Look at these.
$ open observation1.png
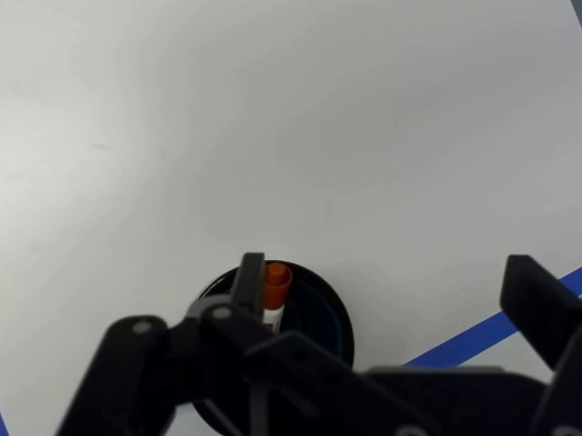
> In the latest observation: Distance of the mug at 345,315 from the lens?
The mug at 345,315 sits about 27.0 centimetres away.
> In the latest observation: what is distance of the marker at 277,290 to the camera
Around 25.2 centimetres.
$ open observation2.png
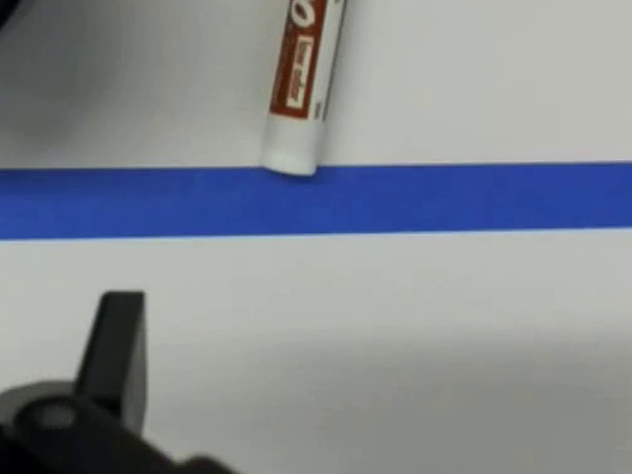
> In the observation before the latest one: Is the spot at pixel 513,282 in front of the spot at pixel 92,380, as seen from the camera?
No.
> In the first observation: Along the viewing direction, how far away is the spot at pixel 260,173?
Close to 36.2 centimetres.
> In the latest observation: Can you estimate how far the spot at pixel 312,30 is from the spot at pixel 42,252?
Around 11.3 centimetres, point to point.
